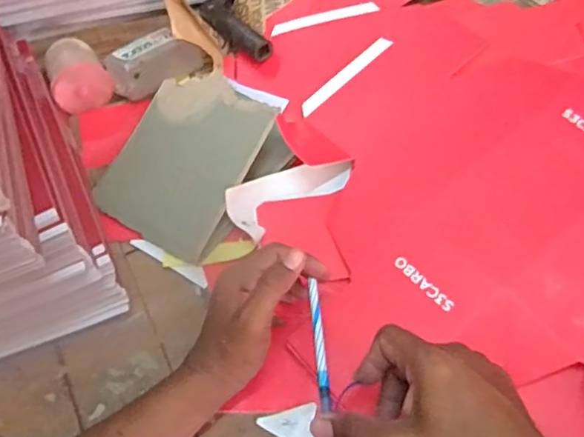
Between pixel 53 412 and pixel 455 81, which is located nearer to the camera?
pixel 53 412

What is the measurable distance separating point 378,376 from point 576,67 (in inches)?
15.35

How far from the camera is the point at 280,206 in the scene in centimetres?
57.4

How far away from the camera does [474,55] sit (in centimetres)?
62.1

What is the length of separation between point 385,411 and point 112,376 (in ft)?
0.75

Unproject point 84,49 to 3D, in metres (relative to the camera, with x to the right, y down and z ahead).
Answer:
(-0.239, -0.195, 0.674)

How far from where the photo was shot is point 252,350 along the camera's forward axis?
0.42 metres

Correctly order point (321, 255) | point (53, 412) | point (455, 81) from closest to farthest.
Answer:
point (53, 412)
point (321, 255)
point (455, 81)

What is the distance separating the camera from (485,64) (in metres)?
0.61

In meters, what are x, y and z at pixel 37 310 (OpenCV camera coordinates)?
(-0.208, 0.075, 0.475)

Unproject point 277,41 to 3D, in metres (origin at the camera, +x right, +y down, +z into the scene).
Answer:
(-0.017, -0.209, 0.689)

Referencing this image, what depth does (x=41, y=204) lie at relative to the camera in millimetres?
446

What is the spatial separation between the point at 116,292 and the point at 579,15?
0.54m

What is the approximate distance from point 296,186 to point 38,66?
0.34 metres

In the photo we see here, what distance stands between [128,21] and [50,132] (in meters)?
0.25

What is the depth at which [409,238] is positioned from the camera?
0.55 meters

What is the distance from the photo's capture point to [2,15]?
0.66 m

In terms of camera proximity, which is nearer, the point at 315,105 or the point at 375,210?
the point at 375,210

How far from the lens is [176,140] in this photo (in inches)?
23.12

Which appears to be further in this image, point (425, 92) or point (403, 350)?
point (425, 92)

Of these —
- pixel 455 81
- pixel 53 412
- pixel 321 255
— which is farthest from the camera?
pixel 455 81

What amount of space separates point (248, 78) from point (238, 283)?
309 millimetres

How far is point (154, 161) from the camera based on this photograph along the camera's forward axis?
58.7cm
